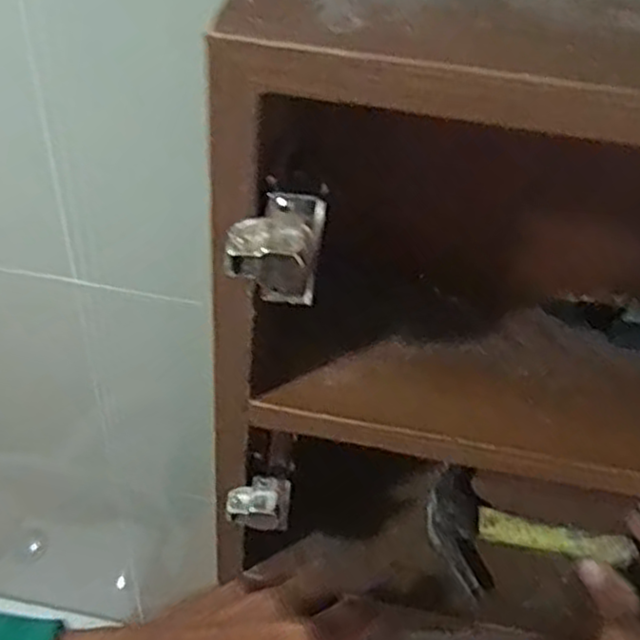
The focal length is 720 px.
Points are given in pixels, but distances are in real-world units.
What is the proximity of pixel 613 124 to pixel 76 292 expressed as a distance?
1108 mm

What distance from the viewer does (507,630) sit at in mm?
535

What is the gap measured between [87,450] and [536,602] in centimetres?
95.9

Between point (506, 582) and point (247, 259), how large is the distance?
0.384m

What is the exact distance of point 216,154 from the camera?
281mm

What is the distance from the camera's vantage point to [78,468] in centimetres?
132.1

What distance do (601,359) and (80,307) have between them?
0.992 m

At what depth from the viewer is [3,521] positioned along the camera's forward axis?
1253 millimetres

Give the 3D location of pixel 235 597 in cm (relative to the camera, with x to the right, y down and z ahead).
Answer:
(-4.4, 14.1, 38.6)

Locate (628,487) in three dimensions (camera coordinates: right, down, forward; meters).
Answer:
(0.158, 0.084, 0.394)

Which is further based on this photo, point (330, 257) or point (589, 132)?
point (330, 257)

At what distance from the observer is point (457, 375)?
1.375ft

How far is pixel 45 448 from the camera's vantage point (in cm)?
128.5

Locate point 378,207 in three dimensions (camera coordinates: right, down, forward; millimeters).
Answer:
(44, -89, 559)

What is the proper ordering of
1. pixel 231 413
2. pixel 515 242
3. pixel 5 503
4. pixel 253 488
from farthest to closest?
pixel 5 503
pixel 515 242
pixel 253 488
pixel 231 413

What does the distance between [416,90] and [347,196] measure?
31.7cm

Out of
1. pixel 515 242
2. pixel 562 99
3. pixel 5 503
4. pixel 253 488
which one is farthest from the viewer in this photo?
pixel 5 503

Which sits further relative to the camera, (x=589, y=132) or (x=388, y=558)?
(x=388, y=558)

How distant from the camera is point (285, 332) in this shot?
0.594m

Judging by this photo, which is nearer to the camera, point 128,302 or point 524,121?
point 524,121

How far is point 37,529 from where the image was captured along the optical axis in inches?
50.48

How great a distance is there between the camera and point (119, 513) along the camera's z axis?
53.59 inches
